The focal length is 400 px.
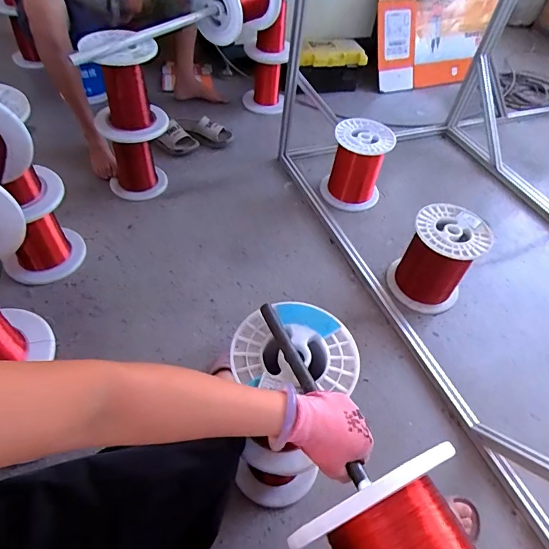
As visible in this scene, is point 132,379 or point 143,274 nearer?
point 132,379

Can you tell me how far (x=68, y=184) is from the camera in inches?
52.57

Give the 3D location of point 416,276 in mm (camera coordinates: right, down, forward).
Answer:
(396, 7, 1117)

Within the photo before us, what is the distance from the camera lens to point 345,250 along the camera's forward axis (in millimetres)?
1288

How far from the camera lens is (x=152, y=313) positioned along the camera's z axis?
1.070 metres

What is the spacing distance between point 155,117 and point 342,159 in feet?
1.998

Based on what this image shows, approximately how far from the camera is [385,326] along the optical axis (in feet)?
3.657

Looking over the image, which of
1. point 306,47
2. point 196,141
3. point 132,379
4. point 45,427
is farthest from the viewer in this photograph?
point 306,47

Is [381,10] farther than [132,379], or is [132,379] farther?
[381,10]

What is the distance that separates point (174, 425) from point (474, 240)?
36.01 inches

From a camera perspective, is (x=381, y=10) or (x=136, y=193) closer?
(x=136, y=193)

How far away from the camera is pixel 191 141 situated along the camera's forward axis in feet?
4.904

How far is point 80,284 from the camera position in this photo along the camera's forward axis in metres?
1.095

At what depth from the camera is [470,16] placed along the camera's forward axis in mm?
1967

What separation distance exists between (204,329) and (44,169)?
57.5 centimetres

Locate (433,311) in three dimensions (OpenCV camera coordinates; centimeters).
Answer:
(45.2, 10.6, 114.6)

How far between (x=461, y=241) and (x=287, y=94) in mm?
773

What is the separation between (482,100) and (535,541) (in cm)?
159.1

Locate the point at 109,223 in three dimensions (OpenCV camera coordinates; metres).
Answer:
(-0.507, -0.156, 1.234)

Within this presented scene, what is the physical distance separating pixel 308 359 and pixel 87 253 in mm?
901

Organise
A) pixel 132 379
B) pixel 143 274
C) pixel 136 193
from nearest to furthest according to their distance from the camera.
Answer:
pixel 132 379 < pixel 143 274 < pixel 136 193

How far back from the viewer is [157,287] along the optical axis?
3.726ft

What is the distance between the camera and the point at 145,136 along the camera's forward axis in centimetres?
118.6
